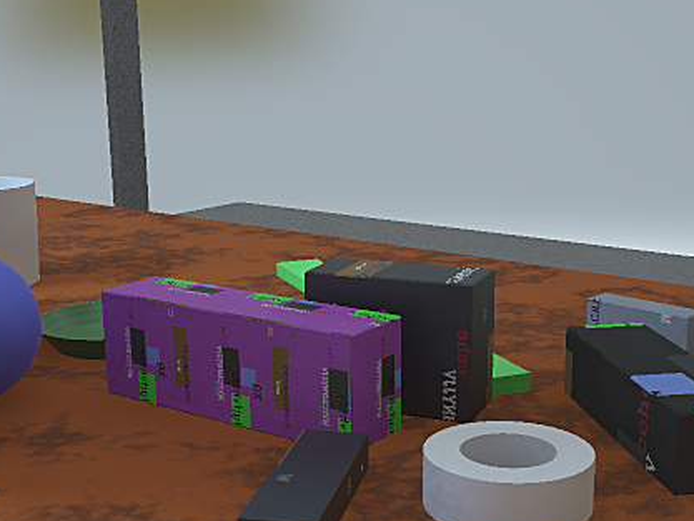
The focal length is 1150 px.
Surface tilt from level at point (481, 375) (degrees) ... 90 deg
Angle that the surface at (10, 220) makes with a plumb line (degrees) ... 1 deg
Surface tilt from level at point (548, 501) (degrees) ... 90 deg
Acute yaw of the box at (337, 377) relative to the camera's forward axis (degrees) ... 54 deg
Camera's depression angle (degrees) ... 12 deg
